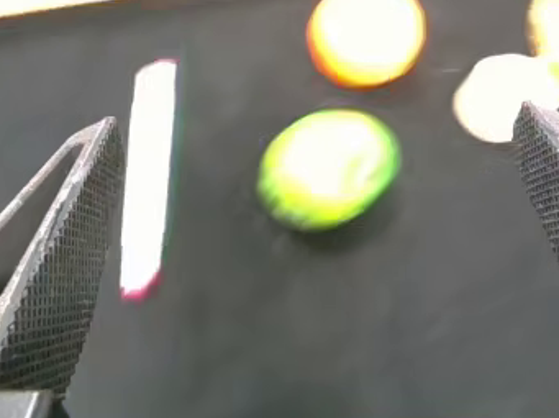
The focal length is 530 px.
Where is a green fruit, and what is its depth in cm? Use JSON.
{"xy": [328, 169], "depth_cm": 28.7}
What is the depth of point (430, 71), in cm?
41.2
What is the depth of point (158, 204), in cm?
31.6
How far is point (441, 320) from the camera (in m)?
0.31
